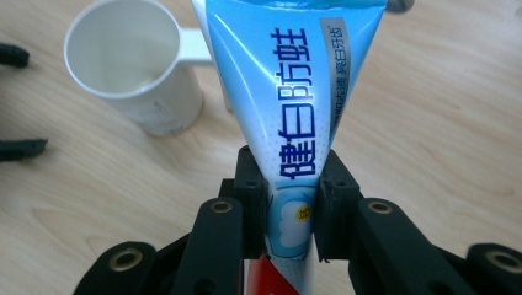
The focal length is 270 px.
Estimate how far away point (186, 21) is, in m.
0.29
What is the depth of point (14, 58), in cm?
25.2
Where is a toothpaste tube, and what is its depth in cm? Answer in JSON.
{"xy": [288, 46], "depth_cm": 7.7}
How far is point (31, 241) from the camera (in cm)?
23.1
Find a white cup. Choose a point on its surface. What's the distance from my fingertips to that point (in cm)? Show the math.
Where the fingertips would meet: pixel (281, 162), depth ≈ 11.2 cm
White cup: pixel (133, 53), depth ≈ 22.5 cm
Ahead = object depth - fingertip depth = 22.5 - 11.2 = 11.3 cm
Right of the fingertips ≈ -11.6 cm
Down from the fingertips ≈ -8.6 cm
Distance = √(ahead² + right² + down²) = √(11.3² + (-11.6)² + (-8.6)²) = 18.3 cm
